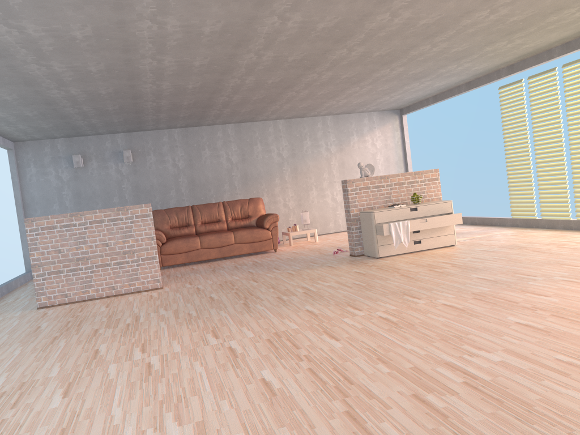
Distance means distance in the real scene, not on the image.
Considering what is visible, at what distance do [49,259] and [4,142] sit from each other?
3.73m

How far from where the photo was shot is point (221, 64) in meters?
5.54

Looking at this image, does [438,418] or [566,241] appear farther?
[566,241]

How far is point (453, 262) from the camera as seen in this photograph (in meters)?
5.51

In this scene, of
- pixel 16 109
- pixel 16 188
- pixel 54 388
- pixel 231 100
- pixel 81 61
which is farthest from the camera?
pixel 16 188

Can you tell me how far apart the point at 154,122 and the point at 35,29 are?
15.8 feet

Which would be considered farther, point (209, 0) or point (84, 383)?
point (209, 0)

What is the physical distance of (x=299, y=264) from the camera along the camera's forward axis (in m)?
6.75

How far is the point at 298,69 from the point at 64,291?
3849 mm

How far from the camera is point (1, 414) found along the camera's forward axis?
269cm

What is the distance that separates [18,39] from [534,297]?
448cm

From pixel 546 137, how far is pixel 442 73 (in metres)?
1.76

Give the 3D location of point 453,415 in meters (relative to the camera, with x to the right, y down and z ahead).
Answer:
(0.67, 0.81, 2.06)

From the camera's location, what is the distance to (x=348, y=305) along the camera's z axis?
13.6 ft

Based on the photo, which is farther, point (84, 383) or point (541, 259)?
point (541, 259)

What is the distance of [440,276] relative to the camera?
4.85 metres

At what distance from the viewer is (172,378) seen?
9.57 feet

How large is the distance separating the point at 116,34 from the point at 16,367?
2.71 metres

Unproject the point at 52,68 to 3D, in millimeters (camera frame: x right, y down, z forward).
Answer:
(-2315, -1458, 4906)

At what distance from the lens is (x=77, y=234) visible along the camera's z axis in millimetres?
5898

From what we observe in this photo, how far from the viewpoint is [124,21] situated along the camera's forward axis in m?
3.92

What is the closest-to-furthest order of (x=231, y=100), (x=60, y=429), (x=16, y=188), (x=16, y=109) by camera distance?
1. (x=60, y=429)
2. (x=16, y=109)
3. (x=231, y=100)
4. (x=16, y=188)

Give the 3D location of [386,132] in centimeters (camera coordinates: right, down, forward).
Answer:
(209, -185, 1089)
